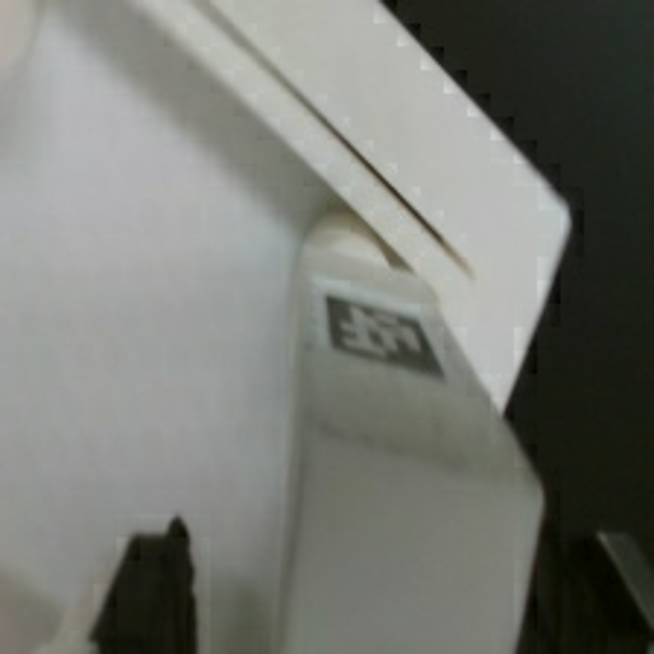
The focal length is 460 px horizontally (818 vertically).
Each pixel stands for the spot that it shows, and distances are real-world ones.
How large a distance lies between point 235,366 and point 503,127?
0.326 ft

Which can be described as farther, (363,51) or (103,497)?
(103,497)

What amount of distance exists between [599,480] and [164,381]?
16.1cm

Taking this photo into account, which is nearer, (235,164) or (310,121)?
(310,121)

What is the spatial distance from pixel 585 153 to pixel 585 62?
17mm

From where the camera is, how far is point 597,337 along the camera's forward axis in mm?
167

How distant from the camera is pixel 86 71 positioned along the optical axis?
5.35 inches

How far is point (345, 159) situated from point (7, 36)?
0.329 ft

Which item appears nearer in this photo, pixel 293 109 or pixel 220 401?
pixel 293 109

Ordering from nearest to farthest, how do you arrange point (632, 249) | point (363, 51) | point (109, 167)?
point (363, 51)
point (109, 167)
point (632, 249)

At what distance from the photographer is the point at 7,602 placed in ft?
0.523

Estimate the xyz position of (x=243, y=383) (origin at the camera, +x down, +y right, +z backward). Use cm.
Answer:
(1.2, -3.0, -15.5)

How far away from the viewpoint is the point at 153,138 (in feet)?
0.461

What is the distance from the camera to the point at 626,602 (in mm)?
72

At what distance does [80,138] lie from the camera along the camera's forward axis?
0.138m

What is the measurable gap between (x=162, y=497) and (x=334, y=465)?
0.376ft

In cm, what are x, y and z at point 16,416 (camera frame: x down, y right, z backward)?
(1.7, -10.2, -15.0)

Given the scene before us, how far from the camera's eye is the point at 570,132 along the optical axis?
6.09 inches

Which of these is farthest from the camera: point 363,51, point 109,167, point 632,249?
point 632,249

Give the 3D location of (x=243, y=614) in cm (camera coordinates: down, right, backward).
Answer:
(6.0, -3.2, -16.8)

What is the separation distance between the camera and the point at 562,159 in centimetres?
15.6

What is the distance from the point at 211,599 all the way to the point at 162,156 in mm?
89

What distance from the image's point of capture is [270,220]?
0.147 meters
